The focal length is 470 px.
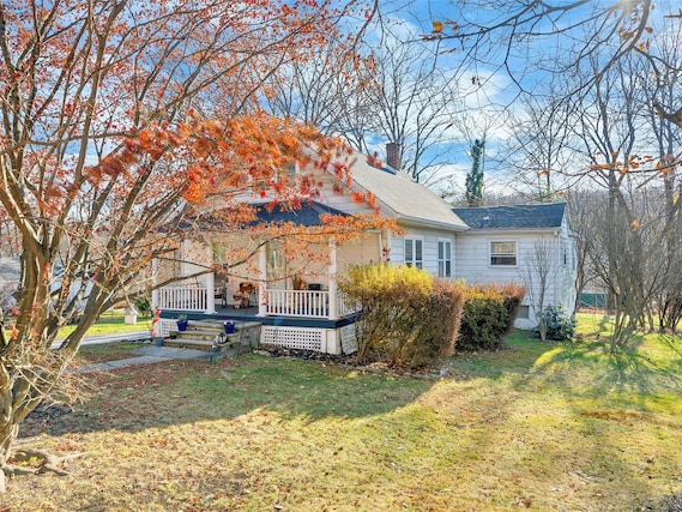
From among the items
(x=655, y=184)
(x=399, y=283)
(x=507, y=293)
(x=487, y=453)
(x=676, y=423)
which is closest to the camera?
(x=487, y=453)

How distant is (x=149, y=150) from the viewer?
3524mm

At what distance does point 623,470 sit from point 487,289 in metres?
7.54

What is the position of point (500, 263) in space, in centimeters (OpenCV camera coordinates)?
(562, 25, 1660)

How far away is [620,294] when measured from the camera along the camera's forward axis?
42.6 feet

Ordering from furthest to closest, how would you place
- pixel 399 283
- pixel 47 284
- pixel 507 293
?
pixel 507 293, pixel 399 283, pixel 47 284

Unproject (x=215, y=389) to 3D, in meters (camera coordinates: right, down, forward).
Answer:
(-2.07, 2.19, 7.74)

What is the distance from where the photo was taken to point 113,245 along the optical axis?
4.50m

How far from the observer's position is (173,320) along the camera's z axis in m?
12.4

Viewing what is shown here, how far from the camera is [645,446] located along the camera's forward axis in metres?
5.43

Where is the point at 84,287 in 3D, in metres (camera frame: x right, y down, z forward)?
(-2.55, 0.31, 4.68)

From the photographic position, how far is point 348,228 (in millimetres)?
8047

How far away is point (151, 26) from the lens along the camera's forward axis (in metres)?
5.22

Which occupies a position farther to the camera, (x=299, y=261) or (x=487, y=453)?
(x=299, y=261)

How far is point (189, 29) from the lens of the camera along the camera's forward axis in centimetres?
521

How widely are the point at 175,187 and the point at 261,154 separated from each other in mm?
1514

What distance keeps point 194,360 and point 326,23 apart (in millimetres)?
7480

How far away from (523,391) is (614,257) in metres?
7.23

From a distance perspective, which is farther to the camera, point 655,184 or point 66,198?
point 655,184

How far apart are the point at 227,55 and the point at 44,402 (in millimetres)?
5324

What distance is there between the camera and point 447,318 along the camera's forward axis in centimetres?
921

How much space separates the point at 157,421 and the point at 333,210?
22.7ft

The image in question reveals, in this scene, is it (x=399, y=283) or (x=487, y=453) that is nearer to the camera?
(x=487, y=453)
